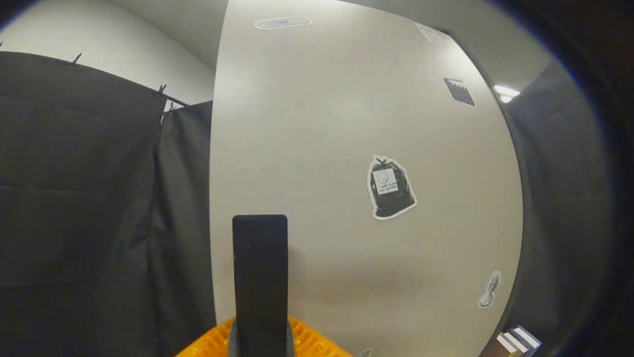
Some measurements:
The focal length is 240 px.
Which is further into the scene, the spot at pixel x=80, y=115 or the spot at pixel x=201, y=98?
the spot at pixel x=201, y=98
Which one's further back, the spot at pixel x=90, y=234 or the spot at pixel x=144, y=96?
the spot at pixel x=144, y=96
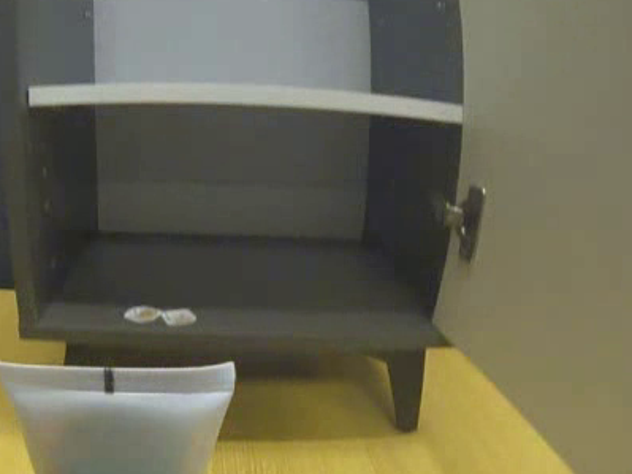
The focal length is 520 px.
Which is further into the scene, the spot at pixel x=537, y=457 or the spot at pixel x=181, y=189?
the spot at pixel x=181, y=189
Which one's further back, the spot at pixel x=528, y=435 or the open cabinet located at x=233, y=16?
the open cabinet located at x=233, y=16
